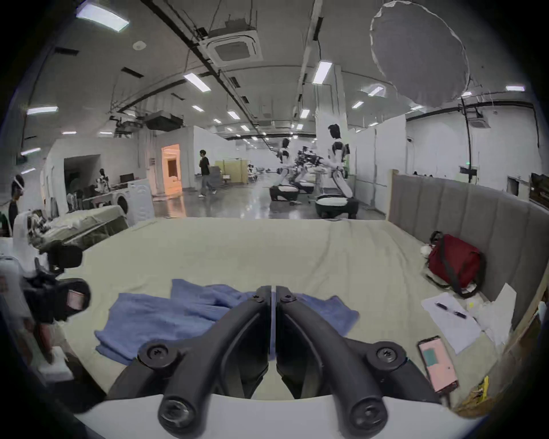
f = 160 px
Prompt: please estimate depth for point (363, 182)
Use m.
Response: 3.37

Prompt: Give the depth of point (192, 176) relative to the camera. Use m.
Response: 6.43

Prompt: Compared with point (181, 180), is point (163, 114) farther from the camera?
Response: No.

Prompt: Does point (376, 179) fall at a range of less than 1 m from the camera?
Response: No.

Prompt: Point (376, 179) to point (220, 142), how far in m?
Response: 7.42

